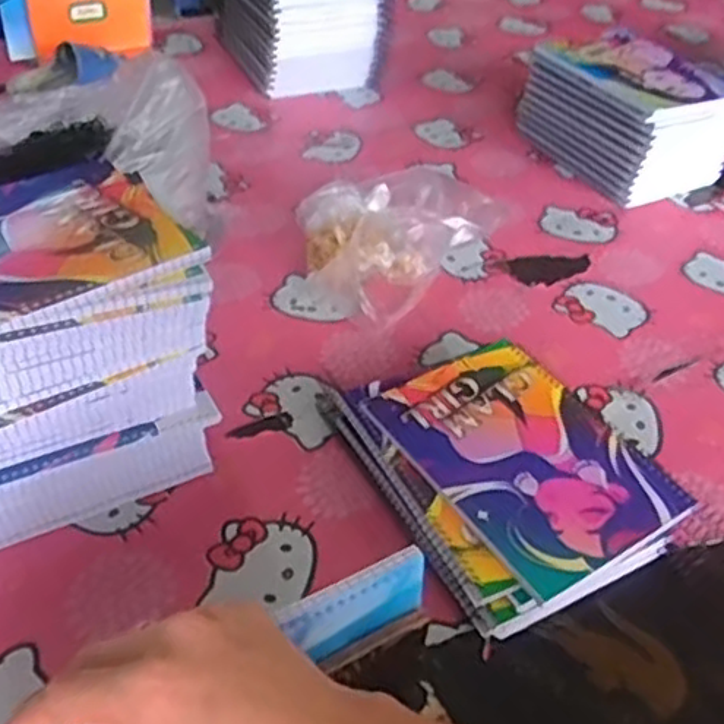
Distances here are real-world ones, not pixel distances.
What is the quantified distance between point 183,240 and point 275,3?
0.638 metres

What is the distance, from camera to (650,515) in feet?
1.928

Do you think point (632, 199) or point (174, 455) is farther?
point (632, 199)

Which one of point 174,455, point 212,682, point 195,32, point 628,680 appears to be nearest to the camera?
point 212,682

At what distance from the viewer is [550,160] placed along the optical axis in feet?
3.459

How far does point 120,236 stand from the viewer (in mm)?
536

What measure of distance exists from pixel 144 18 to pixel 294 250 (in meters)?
0.572

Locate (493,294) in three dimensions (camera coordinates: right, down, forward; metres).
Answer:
(0.129, -0.067, 0.831)

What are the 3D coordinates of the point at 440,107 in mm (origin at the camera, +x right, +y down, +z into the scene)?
(110, -353, 1157)

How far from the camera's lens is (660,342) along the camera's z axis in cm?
79.5

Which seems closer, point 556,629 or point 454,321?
point 556,629

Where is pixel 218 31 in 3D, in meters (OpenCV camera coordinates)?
(-0.220, -0.508, 1.268)

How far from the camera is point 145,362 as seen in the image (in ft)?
1.743

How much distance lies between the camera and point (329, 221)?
81.4 centimetres

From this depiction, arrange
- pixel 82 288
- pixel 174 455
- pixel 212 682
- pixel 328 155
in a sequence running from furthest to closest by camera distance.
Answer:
pixel 328 155
pixel 174 455
pixel 82 288
pixel 212 682

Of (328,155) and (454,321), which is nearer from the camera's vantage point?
(454,321)

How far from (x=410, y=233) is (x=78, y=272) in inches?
14.65

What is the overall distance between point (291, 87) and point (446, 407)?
64.5 centimetres

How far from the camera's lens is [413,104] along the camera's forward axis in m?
1.161

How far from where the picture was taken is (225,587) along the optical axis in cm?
56.5

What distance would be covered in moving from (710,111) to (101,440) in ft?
2.422

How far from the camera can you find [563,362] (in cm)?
76.2

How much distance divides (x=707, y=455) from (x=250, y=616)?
0.477 meters
